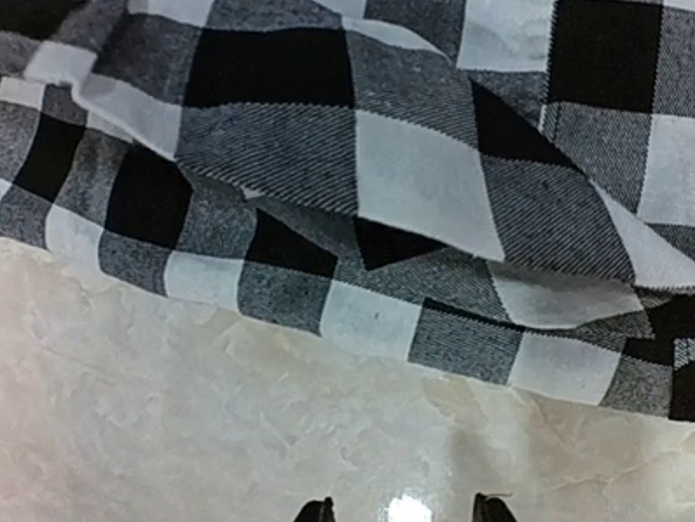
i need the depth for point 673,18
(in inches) About 6.8 in
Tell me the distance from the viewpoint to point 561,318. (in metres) About 0.183 m
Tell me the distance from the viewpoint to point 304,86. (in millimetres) About 178 mm
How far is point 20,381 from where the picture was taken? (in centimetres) About 28.4 cm
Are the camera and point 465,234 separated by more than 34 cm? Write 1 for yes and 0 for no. 0
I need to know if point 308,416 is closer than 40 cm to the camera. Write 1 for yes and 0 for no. 1
